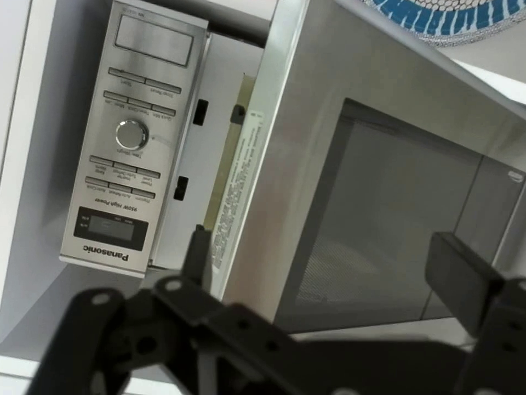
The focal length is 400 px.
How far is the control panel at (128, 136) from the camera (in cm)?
36.6
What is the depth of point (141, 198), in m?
0.388
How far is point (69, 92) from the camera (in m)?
0.420
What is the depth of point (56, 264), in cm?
54.0
